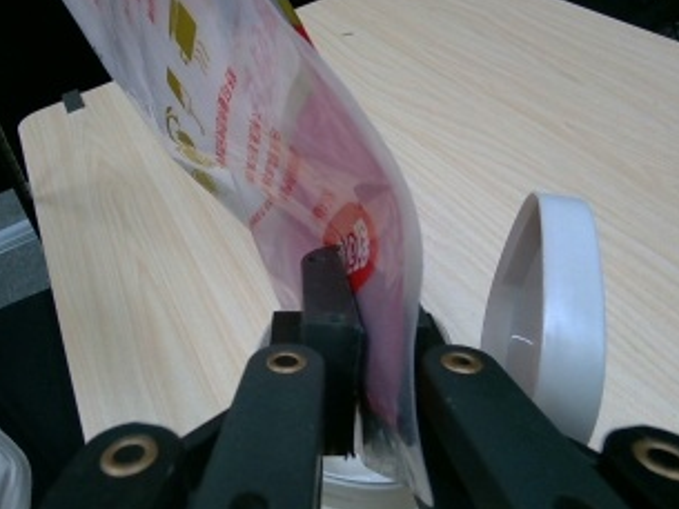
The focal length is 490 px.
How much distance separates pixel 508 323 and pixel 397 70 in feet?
1.29

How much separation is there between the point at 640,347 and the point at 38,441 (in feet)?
1.42

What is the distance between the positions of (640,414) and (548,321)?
0.21 meters

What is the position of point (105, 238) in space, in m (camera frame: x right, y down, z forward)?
(-0.193, -0.013, 0.386)

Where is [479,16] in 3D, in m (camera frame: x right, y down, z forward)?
(0.155, -0.266, 0.551)

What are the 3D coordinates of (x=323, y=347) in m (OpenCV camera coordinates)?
(-0.003, 0.016, 0.083)

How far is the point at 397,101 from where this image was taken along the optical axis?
0.47m

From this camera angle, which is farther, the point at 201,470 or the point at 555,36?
the point at 555,36

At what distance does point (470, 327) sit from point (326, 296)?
23.0 cm

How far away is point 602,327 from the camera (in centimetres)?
10.3

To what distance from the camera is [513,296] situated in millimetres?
167

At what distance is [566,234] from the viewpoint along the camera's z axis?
11.6 centimetres

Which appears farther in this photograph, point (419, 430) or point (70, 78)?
point (70, 78)

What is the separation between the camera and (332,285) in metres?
0.10

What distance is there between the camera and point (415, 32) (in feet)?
1.79

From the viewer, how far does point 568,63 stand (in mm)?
476

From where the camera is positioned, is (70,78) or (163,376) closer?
(163,376)

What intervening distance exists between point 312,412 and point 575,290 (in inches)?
2.78

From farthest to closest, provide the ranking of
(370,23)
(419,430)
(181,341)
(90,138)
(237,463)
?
(370,23)
(90,138)
(181,341)
(419,430)
(237,463)

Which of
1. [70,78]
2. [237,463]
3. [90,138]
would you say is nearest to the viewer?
[237,463]

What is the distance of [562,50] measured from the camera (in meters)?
0.49

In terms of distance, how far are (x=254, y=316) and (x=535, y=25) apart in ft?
1.44

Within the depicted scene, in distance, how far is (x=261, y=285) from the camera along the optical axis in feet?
1.12
